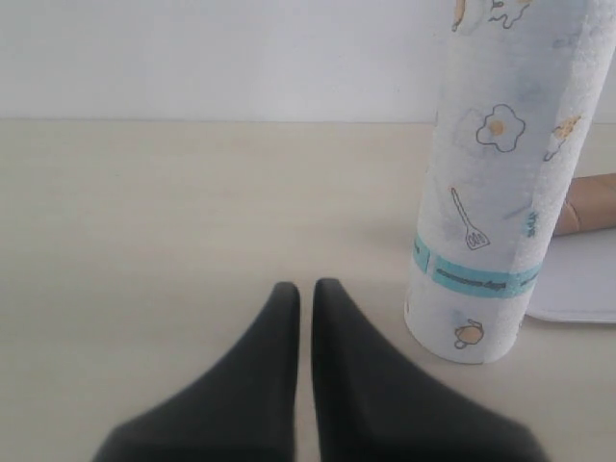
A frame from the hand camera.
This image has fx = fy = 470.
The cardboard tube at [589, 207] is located 406 millimetres from the end effector's fingertips.
